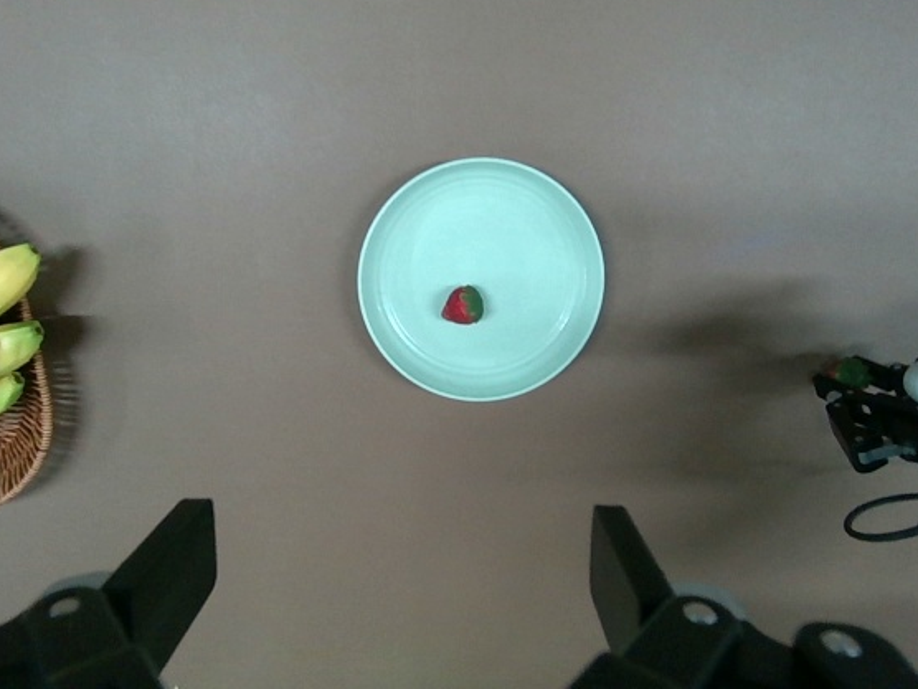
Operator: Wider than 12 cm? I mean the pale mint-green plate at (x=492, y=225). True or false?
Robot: True.
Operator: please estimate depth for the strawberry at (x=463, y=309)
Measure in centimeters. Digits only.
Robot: 51.0
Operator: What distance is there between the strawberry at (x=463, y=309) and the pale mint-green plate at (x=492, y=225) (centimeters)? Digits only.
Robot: 7.5
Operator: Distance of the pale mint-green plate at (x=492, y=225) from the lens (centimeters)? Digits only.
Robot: 52.5
